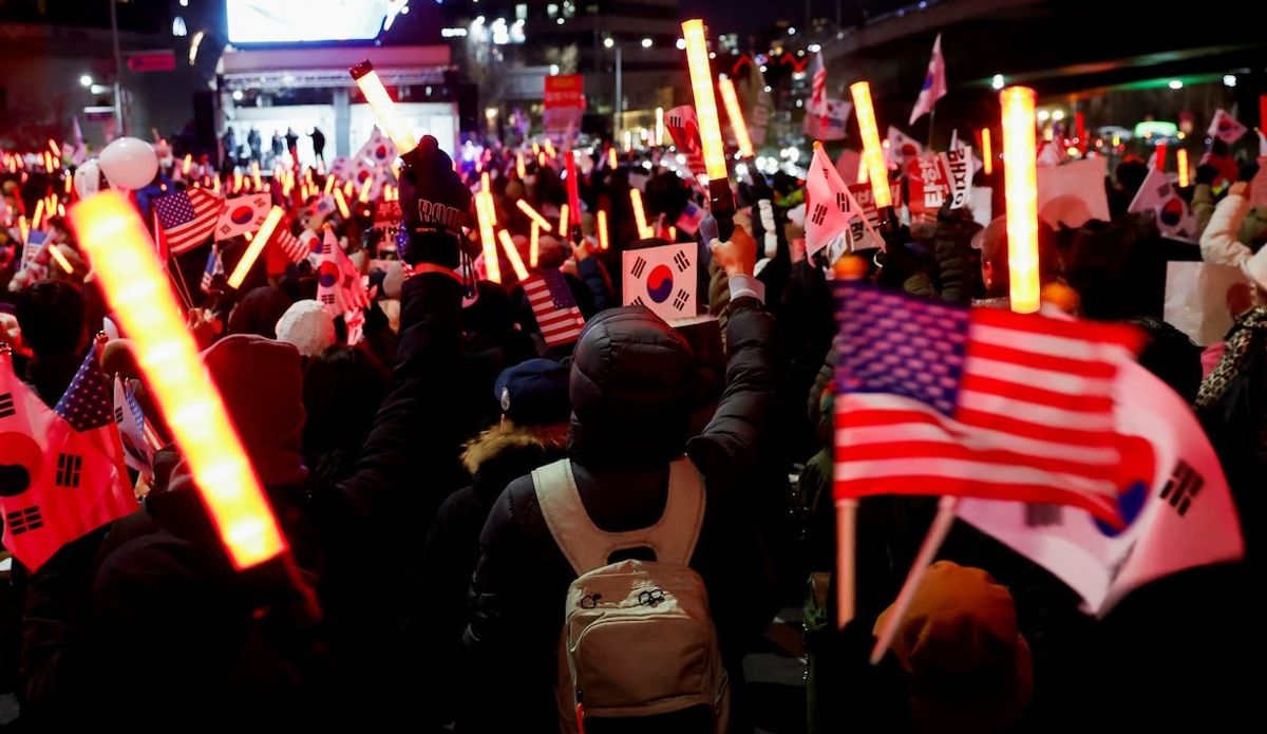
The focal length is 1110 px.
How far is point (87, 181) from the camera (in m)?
10.039
